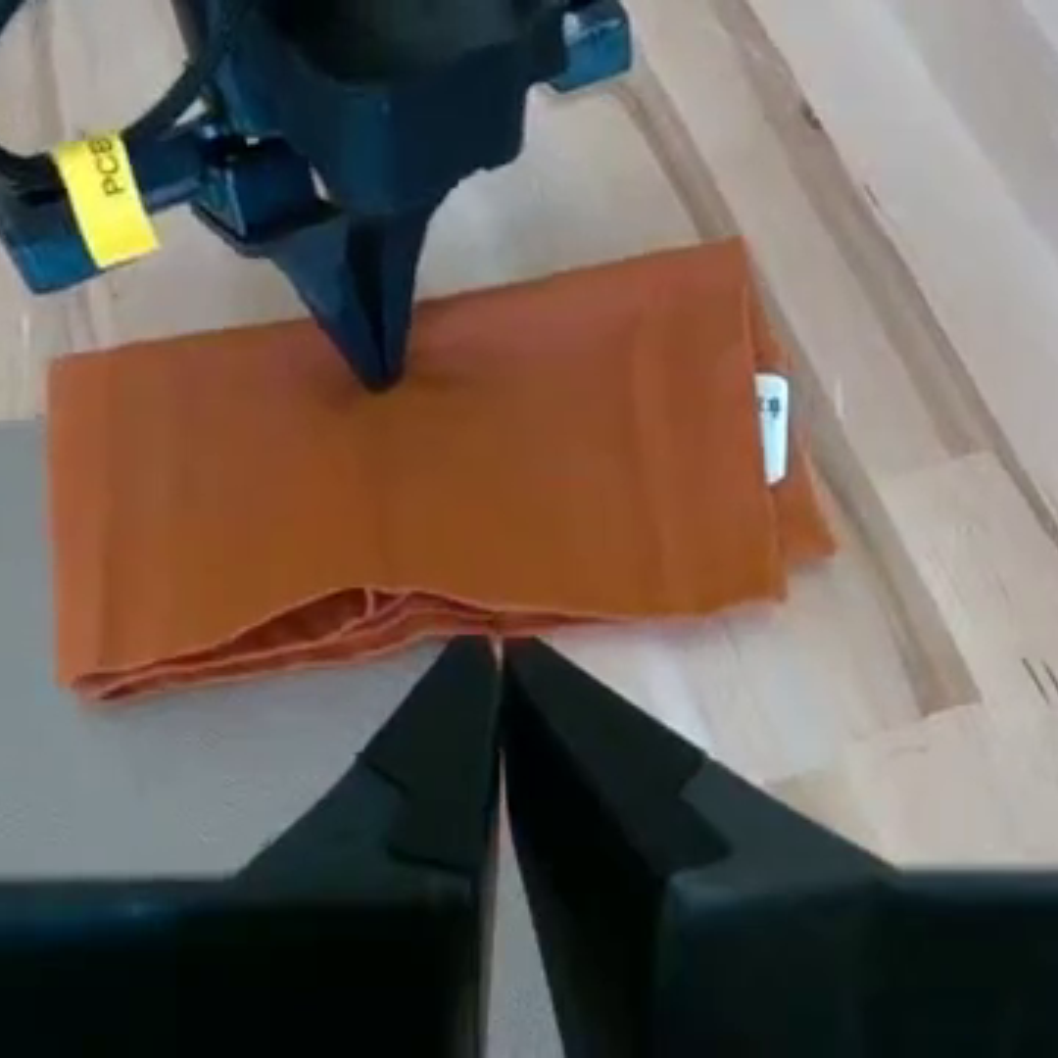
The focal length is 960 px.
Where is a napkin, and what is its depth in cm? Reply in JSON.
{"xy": [442, 504], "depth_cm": 29.7}
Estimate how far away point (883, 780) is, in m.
0.26
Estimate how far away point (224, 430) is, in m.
0.31
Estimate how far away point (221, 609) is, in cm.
28.6
